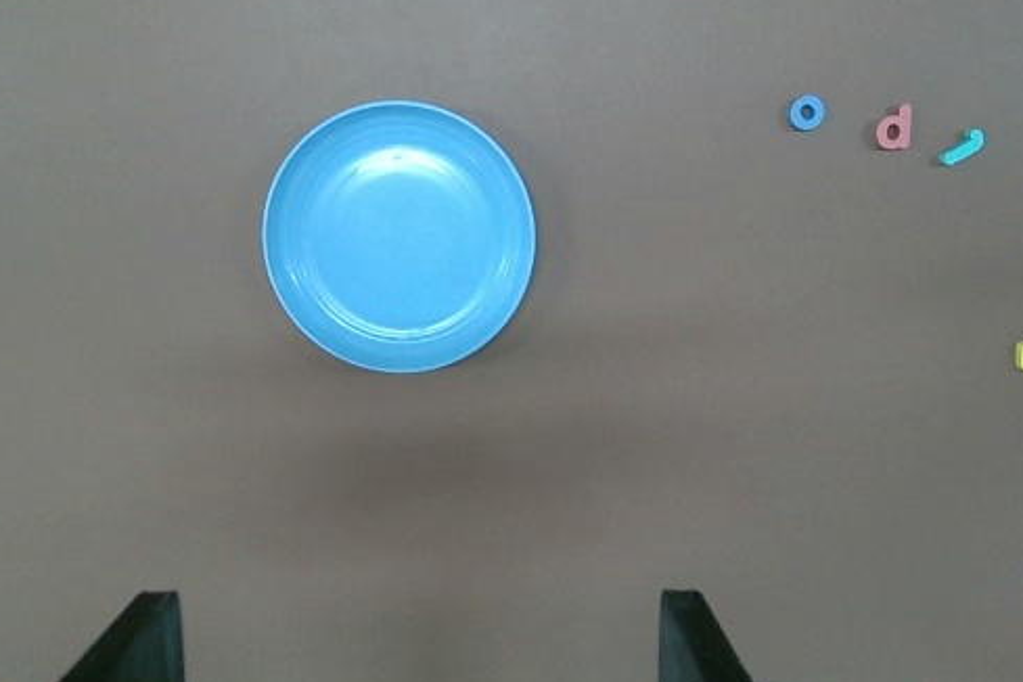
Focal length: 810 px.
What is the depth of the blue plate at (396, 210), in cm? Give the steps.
Real span: about 19.6 cm
Edges: (399, 101), (399, 371)
Span in pixels = 371 - 101 = 270 px
Distance from the camera = focal length * real span / span in pixels = 810 * 19.6 / 270 = 58.8 cm
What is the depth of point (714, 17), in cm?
58.1
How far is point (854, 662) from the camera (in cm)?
67.5
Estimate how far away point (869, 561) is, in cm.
65.9
